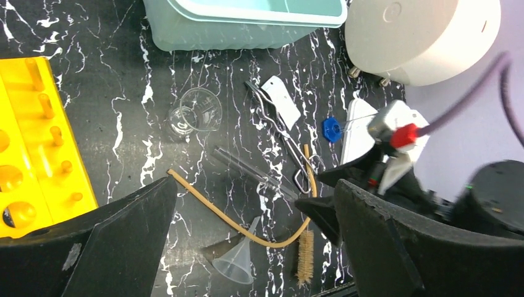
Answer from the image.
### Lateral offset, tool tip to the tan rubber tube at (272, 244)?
0.026m right

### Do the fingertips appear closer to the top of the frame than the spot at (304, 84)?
no

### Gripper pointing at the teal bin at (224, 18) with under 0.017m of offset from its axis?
no

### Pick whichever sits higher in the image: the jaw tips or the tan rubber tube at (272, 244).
the jaw tips

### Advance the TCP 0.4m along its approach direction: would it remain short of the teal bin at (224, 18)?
no

